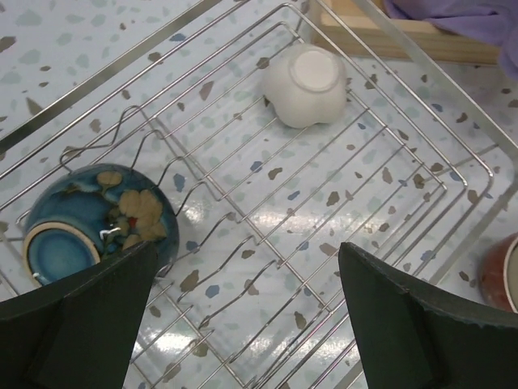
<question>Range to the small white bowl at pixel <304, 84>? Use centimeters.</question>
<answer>Maybe 31.9 centimeters.</answer>
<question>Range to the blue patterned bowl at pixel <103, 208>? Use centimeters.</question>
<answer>Maybe 22.4 centimeters.</answer>
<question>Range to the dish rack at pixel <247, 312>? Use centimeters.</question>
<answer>Maybe 33.1 centimeters.</answer>
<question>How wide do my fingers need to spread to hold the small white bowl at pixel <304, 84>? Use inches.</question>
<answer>Close to 3.5 inches.</answer>
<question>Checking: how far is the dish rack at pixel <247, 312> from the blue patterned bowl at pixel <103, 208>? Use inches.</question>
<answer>My estimate is 7.2 inches.</answer>
